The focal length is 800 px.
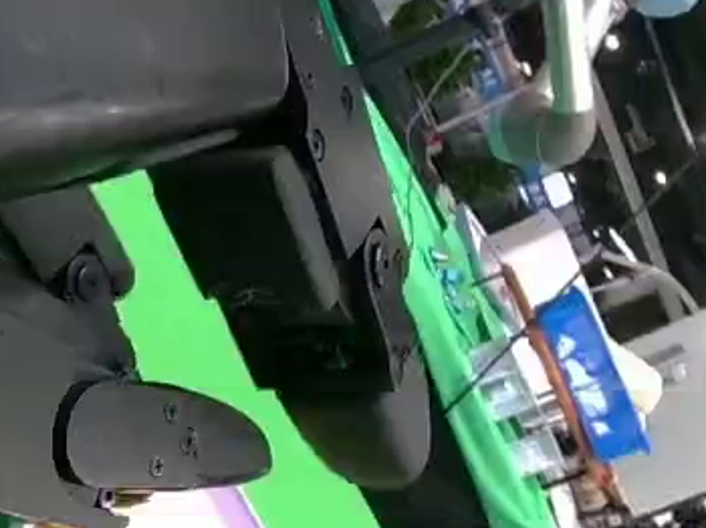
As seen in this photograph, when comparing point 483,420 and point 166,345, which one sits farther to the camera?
point 483,420

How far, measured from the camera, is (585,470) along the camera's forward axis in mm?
1093

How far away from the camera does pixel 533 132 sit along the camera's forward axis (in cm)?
162.8

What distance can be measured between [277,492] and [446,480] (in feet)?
1.824

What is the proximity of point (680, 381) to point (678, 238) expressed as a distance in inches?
196.80

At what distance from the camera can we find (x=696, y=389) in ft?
4.910

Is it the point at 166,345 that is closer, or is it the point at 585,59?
the point at 166,345

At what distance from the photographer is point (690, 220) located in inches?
241.24

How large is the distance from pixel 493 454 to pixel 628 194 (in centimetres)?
530.7

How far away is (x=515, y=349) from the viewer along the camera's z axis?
1028 millimetres

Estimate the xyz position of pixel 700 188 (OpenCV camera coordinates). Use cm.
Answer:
(255.1, -54.9, 605.2)

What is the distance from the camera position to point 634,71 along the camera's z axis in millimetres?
5842

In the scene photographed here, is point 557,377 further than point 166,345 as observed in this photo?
Yes

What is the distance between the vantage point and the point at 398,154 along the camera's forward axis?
109.8cm

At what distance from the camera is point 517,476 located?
3.349 feet

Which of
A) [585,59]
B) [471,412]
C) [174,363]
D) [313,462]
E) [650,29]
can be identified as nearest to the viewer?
[174,363]

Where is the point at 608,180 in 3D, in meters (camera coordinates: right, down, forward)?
(1.841, -0.599, 5.946)

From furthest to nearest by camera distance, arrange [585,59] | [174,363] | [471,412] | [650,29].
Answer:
[650,29], [585,59], [471,412], [174,363]

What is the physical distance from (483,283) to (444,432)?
0.509 metres

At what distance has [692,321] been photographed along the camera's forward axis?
1.686m

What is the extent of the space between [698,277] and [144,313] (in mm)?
6389

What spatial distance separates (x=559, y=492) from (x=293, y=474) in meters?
1.121

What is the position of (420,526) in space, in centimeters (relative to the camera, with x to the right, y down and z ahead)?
(8.9, 35.0, 103.6)
